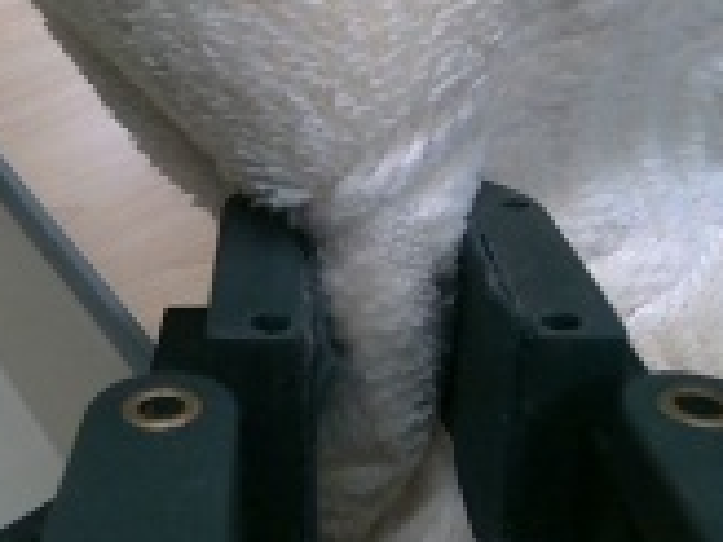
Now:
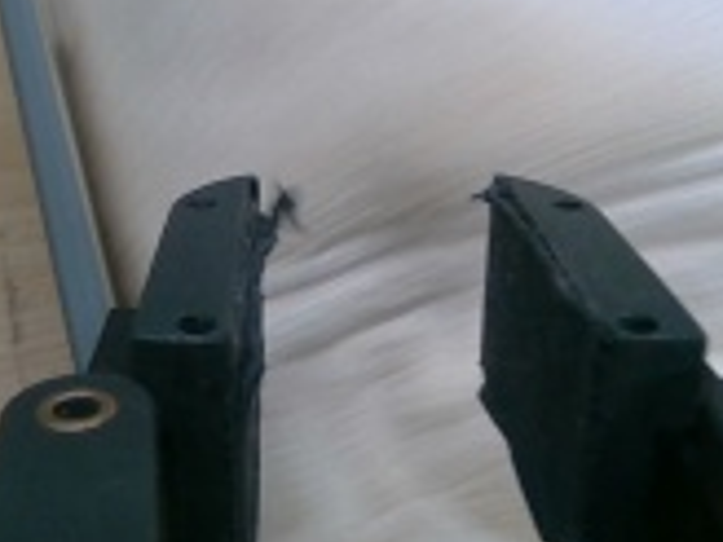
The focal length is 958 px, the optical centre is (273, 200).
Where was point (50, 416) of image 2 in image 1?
on the gripper
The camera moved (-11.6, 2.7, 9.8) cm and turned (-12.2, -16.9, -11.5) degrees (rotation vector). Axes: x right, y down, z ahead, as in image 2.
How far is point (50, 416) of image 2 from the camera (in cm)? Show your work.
Match in image 1: it moves with the camera, so can't triangulate
Estimated depth ~ 6.9 cm
